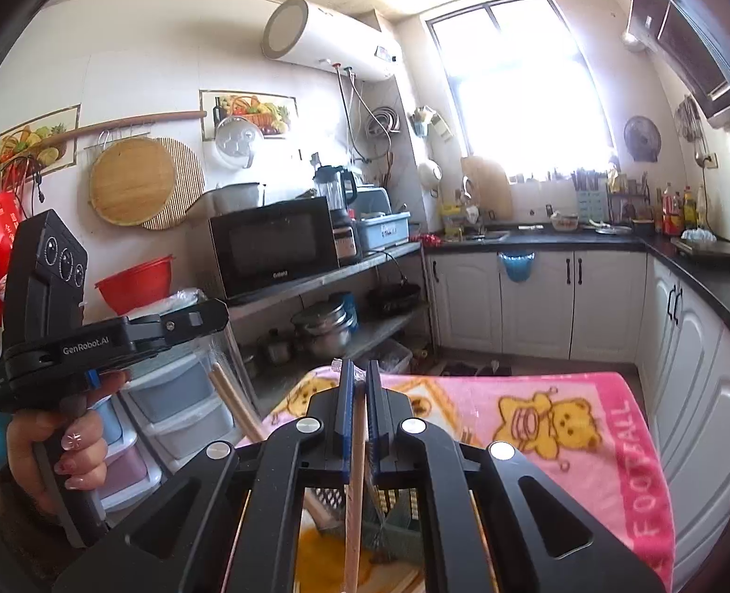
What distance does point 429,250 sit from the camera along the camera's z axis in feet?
5.250

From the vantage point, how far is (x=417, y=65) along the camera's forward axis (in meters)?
1.697

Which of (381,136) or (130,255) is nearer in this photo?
(130,255)

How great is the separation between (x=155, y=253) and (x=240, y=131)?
2.147 feet

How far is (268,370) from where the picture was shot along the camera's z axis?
112.5cm

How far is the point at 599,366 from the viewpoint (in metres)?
1.117

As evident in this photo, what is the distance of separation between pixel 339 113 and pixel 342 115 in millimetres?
28

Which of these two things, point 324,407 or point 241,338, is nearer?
point 324,407

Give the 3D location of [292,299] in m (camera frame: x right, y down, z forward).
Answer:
(-0.360, 0.015, 1.393)

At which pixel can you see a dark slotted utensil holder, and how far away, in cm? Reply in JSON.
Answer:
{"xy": [399, 510], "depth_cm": 25.6}

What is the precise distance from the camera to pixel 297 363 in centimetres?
116.1

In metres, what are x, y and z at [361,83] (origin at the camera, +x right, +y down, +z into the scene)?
(-0.016, -1.497, 1.618)

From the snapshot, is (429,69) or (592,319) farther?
(429,69)

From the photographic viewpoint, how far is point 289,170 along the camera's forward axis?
135.7 centimetres

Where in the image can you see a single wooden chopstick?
[357, 459]

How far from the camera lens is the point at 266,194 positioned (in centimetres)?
126.8

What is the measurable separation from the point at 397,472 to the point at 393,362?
133.0cm

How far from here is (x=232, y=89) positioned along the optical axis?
3.414 ft

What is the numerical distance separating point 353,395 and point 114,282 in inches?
32.85
